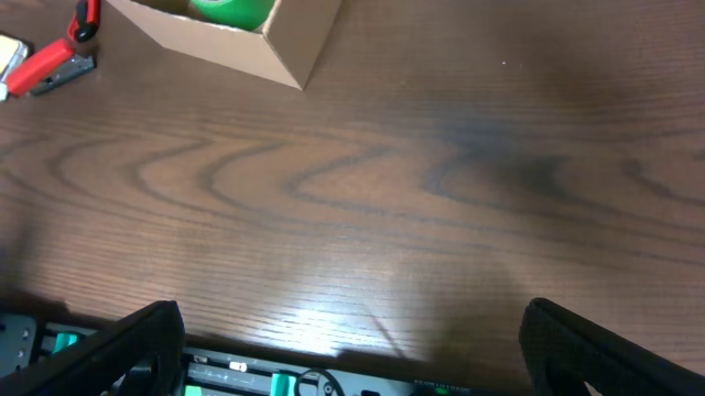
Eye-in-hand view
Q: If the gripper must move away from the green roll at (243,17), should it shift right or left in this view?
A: right
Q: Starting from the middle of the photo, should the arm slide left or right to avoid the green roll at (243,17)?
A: right
